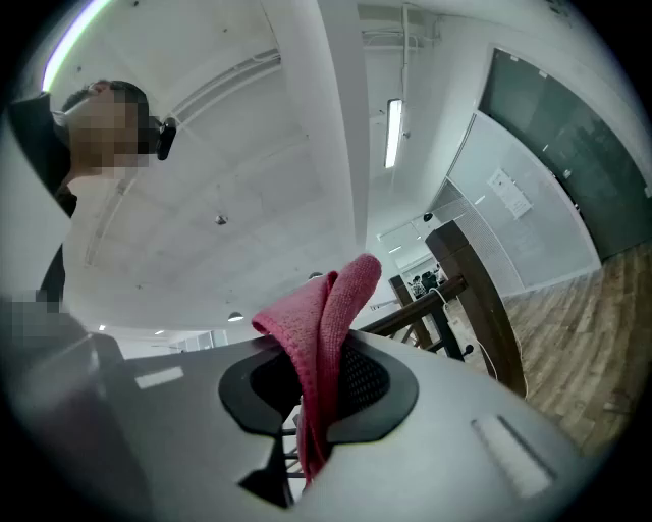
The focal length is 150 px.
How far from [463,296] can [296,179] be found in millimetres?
2945

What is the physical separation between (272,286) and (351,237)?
4.67 m

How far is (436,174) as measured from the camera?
219.9 centimetres

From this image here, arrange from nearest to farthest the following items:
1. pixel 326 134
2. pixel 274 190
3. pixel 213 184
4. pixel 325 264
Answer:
pixel 326 134, pixel 213 184, pixel 274 190, pixel 325 264

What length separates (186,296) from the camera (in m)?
4.07

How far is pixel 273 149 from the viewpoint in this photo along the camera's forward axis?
2.05m

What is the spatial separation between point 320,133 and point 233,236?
2.94 metres

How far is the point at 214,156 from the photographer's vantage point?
67.91 inches

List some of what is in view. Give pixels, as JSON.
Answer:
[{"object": "cloth", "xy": [331, 307]}]

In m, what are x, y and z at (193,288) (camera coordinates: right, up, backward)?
(-4.302, -1.055, -4.098)

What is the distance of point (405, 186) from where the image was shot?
10.600ft

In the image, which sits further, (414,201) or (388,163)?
(414,201)

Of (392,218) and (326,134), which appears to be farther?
(392,218)

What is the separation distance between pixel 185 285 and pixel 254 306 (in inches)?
126.43

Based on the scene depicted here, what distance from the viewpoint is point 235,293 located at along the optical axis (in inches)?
213.68

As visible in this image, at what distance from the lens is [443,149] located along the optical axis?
1.75 metres

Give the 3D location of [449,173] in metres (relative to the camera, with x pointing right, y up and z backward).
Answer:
(2.064, 1.349, -1.920)

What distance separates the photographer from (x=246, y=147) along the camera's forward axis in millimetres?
1839
